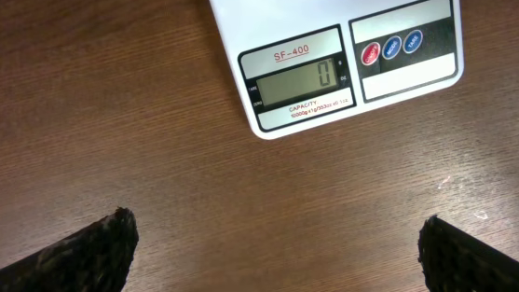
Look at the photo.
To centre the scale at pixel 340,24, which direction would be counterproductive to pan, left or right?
Left
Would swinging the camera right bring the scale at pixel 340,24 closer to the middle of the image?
Yes
